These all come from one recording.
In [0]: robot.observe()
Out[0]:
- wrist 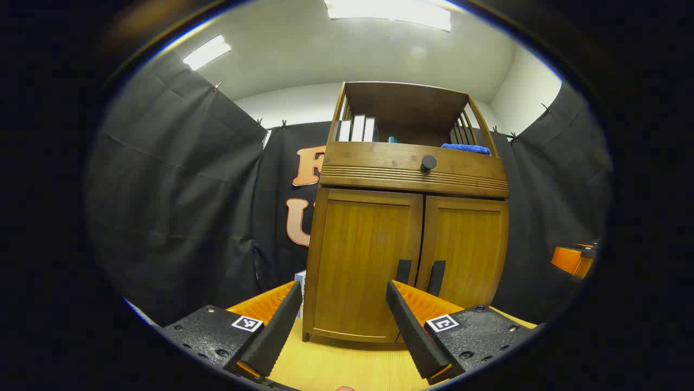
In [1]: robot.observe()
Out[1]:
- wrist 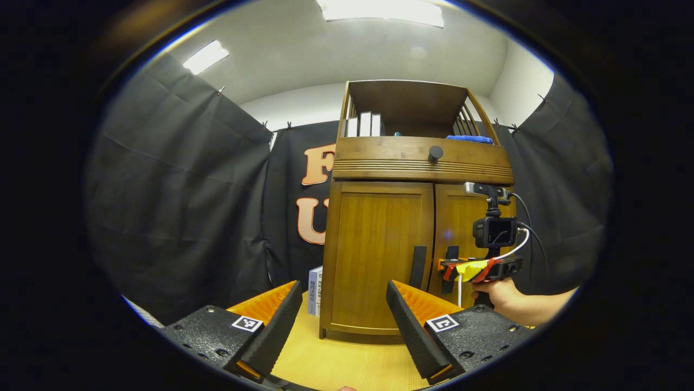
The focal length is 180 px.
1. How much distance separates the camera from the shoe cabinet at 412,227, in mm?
It's 396 mm away.
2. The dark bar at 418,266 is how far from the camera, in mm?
Looks like 354 mm.
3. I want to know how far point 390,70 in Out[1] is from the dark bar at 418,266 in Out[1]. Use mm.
I get 2365 mm.
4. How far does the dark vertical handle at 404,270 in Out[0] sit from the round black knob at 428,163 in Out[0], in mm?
About 304 mm, straight-line.
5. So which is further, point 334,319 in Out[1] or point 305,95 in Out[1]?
Point 305,95 in Out[1].
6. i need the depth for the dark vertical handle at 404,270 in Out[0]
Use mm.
That's 364 mm.
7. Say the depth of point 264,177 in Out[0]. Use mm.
That's 1071 mm.
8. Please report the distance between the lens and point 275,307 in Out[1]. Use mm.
Around 101 mm.
